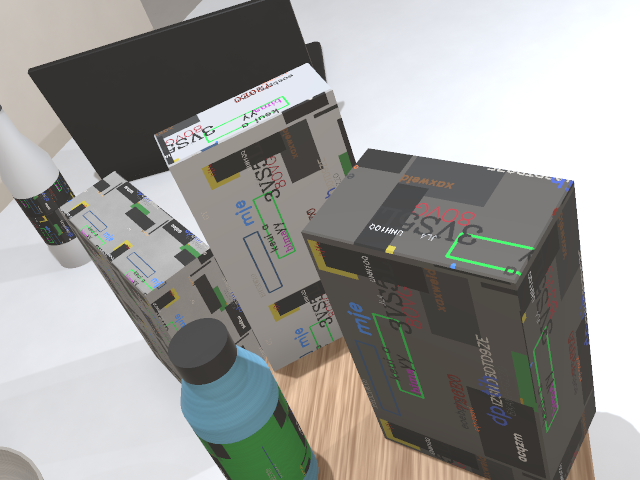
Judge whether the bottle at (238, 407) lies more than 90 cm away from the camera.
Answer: no
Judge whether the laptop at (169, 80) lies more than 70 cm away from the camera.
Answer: yes
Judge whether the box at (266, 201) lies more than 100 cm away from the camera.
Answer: no
